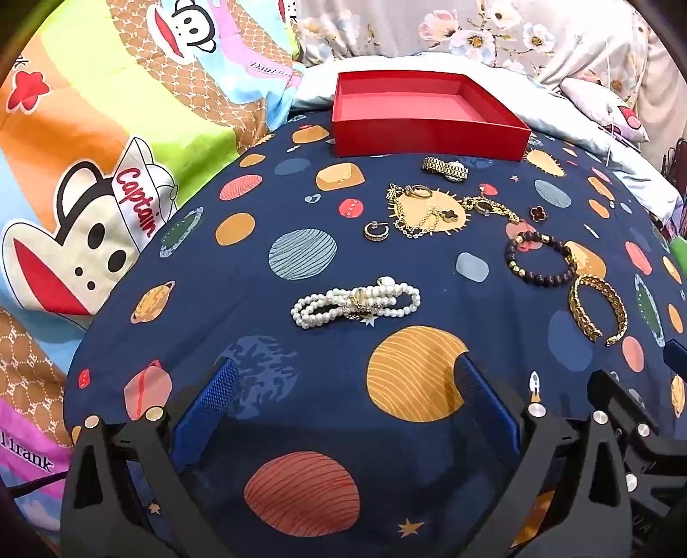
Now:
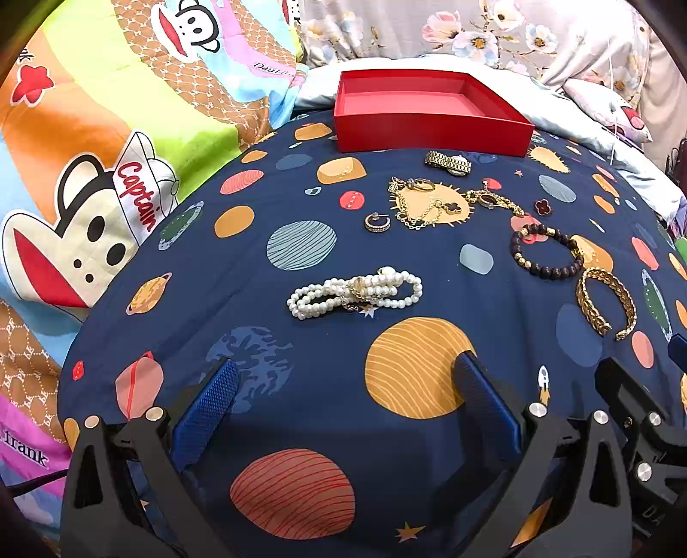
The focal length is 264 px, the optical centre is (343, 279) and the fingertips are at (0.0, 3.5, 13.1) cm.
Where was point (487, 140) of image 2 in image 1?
[483, 144]
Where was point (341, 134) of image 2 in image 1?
[339, 138]
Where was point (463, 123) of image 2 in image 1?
[460, 128]
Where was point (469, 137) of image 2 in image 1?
[466, 142]
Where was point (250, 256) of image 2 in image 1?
[252, 265]
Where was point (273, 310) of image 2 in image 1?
[277, 319]
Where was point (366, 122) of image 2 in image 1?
[364, 126]
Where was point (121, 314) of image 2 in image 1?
[126, 322]
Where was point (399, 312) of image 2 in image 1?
[398, 321]
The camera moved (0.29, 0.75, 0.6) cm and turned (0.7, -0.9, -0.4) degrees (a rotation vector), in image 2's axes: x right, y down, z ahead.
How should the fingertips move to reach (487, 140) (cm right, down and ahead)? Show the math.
Match in image 1: (483, 144)
Lens distortion: too large to triangulate
Depth ~ 23.2 cm
Right of the camera ~ 15.9 cm
Down from the camera ~ -15.4 cm
Offset = (right, down, depth) - fingertips = (15.9, -15.4, 23.2) - (0.0, 3.5, 13.1) = (15.9, -18.9, 10.1) cm
If I closed now, would that point be between the fingertips? no
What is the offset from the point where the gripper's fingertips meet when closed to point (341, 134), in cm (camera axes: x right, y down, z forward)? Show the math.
Match in image 1: (339, 138)
Lens distortion: too large to triangulate
Depth ~ 25.8 cm
Right of the camera ~ -0.3 cm
Down from the camera ~ -15.8 cm
Offset = (right, down, depth) - fingertips = (-0.3, -15.8, 25.8) - (0.0, 3.5, 13.1) = (-0.3, -19.3, 12.7) cm
If I closed now, would that point be between the fingertips? no
